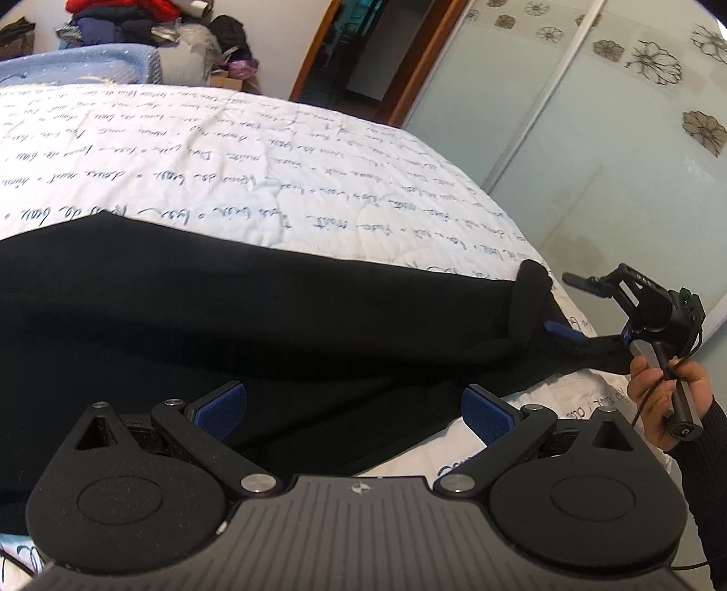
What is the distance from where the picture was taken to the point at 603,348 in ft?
1.00

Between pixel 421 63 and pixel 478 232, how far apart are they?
1.34 meters

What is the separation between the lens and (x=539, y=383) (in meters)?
0.29

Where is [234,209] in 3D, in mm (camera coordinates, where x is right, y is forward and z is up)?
(-117, 293, 89)

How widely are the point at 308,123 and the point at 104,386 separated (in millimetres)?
552

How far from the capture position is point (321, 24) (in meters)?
1.82

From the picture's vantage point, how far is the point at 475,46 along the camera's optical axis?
104.2cm

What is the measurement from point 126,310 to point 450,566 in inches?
8.46

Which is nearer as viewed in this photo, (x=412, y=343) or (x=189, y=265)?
(x=189, y=265)

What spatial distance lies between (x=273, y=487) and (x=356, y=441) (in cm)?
13.5

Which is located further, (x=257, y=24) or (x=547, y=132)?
(x=257, y=24)

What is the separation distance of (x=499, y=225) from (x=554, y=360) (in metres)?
0.31

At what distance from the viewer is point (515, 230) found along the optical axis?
1.868 feet

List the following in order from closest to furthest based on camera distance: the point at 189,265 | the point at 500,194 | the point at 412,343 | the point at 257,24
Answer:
1. the point at 189,265
2. the point at 412,343
3. the point at 500,194
4. the point at 257,24

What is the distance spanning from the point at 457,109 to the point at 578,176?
26.25 inches

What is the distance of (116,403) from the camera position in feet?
0.46

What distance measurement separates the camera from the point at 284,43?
185.1 cm

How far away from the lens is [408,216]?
1.401ft

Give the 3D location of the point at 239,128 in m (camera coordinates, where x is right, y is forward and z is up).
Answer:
(-0.177, 0.430, 0.259)

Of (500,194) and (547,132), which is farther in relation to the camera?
(500,194)

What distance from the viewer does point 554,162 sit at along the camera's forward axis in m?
0.77

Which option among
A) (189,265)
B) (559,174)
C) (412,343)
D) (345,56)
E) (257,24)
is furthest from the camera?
(345,56)

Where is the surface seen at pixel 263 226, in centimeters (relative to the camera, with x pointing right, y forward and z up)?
(-8.7, 29.4, 7.1)
